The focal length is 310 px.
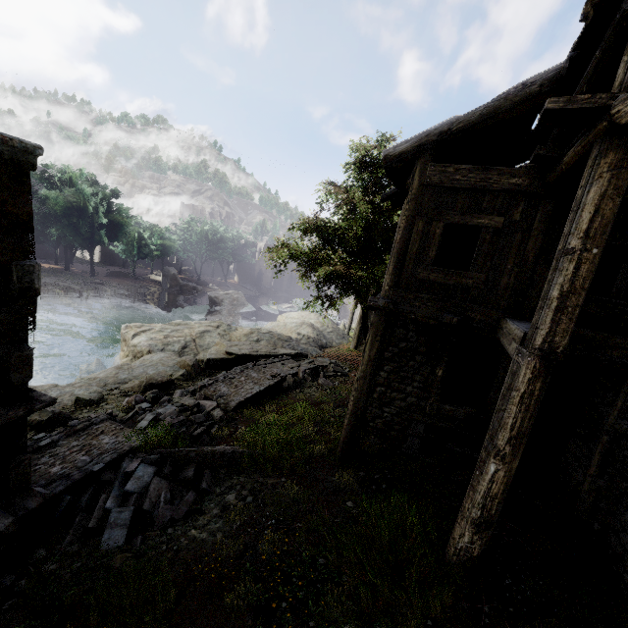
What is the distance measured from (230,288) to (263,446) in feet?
193

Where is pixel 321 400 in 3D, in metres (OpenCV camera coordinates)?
(0.29, 3.48, 12.57)

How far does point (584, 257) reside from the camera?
3.62 meters

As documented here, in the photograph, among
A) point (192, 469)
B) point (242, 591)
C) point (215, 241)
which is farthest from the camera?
point (215, 241)

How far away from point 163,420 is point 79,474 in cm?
255

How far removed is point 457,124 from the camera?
20.1ft

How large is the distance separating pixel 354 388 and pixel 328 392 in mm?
6525

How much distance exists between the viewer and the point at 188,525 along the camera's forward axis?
559 cm

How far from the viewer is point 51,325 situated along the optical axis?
25.1m

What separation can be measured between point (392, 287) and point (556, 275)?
3.48 meters

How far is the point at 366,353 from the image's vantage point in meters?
7.35

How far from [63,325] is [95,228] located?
16671mm

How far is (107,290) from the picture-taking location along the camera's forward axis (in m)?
37.4

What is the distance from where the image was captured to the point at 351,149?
51.9 feet

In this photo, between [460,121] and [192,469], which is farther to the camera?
[192,469]

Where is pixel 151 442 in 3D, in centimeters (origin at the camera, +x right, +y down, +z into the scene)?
(-380, 299, 734)

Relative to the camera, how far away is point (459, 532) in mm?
4480

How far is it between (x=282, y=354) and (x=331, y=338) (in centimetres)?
1016

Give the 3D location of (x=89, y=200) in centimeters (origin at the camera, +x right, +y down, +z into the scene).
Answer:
(-2557, -1293, 3581)

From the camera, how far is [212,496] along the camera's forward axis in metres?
6.39

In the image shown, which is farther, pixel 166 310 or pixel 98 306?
pixel 166 310

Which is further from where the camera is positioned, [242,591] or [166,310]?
[166,310]

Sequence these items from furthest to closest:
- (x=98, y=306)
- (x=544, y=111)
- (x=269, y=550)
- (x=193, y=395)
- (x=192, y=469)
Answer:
1. (x=98, y=306)
2. (x=193, y=395)
3. (x=192, y=469)
4. (x=269, y=550)
5. (x=544, y=111)
